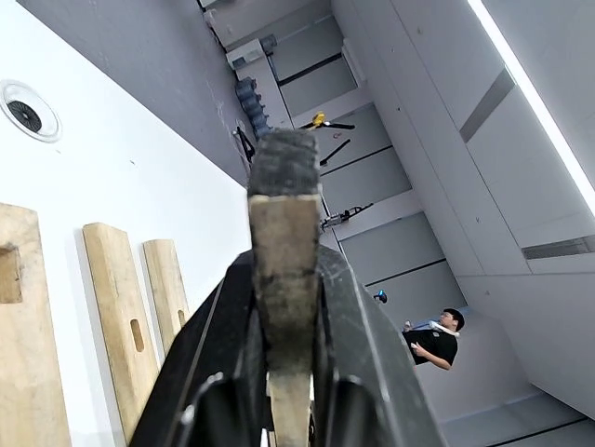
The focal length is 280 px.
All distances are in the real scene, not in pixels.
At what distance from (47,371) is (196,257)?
0.284 m

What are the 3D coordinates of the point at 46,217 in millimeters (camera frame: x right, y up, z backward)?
(-215, 18, -240)

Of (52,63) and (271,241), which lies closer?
(271,241)

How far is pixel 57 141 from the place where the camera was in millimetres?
277

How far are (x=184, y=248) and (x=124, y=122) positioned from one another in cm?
19.4

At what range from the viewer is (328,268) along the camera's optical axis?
0.231 ft

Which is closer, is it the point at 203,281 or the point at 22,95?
the point at 22,95

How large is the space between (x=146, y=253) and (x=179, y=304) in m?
0.075

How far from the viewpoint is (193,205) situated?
0.509 metres

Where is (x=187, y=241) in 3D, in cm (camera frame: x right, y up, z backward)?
(-17.7, -0.5, -44.6)

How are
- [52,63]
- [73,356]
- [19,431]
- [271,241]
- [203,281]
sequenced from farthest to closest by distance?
[203,281] → [52,63] → [73,356] → [19,431] → [271,241]

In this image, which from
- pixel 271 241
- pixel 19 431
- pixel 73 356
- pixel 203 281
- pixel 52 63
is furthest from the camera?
pixel 203 281

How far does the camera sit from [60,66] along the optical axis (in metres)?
0.313

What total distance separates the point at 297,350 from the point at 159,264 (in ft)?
1.015

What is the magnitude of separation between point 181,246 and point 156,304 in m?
0.117

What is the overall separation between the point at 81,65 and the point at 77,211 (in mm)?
211

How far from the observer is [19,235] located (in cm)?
18.9

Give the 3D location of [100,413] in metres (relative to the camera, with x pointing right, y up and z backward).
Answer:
(-0.158, -0.140, -0.223)

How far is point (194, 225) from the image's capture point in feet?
1.592

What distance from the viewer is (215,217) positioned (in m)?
0.583

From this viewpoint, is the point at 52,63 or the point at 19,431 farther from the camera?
the point at 52,63

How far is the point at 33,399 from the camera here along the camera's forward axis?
0.162m

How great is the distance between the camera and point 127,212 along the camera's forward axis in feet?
1.115
